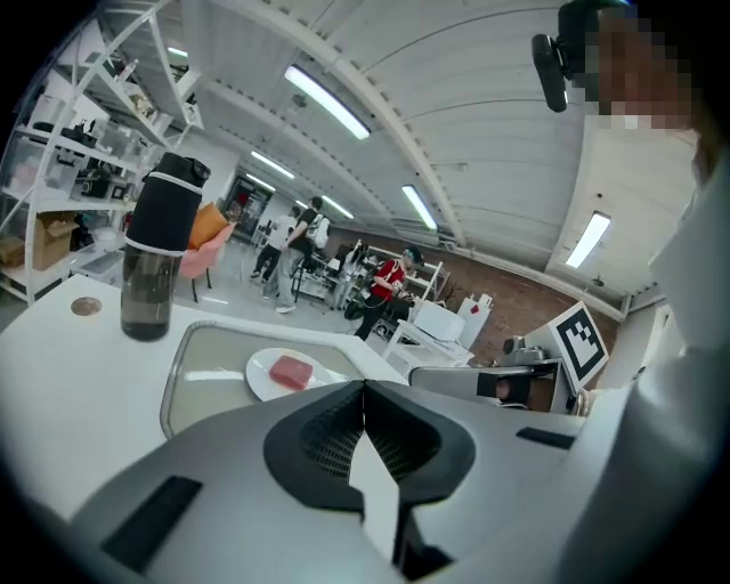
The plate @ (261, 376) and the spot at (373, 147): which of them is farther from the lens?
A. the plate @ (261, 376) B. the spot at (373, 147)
B.
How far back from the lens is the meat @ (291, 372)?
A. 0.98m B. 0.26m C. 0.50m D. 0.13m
B.
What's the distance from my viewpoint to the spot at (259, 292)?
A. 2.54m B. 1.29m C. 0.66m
A.
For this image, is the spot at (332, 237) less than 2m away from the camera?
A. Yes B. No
B.
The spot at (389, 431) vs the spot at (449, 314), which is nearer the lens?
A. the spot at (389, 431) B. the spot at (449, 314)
A.
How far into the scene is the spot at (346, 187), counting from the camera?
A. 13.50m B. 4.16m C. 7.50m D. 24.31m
B.
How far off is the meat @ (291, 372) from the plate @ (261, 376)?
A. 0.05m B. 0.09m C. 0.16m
A.
